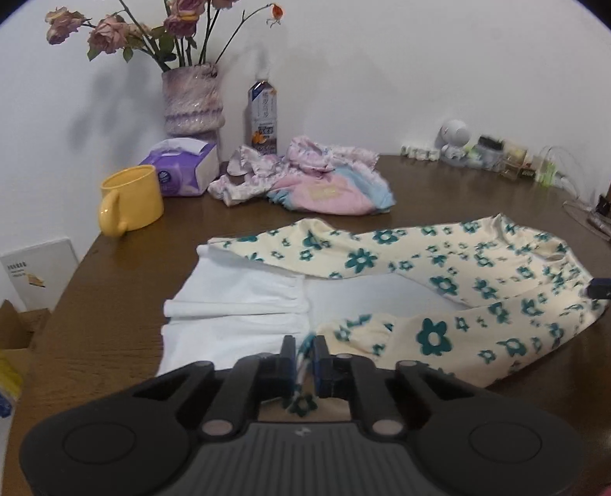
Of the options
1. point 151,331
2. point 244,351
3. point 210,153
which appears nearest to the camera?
point 244,351

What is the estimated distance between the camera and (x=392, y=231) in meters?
0.296

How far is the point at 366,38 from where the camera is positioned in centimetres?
54.6

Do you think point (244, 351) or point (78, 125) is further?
point (78, 125)

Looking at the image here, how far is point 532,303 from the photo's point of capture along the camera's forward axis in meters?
0.198

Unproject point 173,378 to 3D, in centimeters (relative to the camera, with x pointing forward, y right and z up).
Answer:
(7.7, -4.2, -4.0)

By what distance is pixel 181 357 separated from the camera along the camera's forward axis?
173 millimetres

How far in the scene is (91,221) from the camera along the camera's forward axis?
0.733 meters

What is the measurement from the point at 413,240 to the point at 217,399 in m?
0.259

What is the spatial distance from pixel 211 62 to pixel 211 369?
0.567m

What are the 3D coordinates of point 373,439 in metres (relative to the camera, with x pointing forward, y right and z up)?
(0.053, 0.015, -0.042)

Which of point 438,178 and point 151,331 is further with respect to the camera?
point 438,178

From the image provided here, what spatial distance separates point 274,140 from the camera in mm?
530

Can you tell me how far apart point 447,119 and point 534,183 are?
302 millimetres

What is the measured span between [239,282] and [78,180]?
0.779 m

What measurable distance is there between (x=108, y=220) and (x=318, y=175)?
0.279 m

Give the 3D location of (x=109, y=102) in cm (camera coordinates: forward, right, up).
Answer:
(55.2, -49.6, 38.9)

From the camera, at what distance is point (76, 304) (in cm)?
21.8

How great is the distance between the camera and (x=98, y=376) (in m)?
0.161

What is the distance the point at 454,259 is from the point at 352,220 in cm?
12.1

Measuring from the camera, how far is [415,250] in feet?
0.889

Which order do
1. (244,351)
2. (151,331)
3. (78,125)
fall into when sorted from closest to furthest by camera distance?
(244,351) → (151,331) → (78,125)

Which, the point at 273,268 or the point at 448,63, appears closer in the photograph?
the point at 273,268
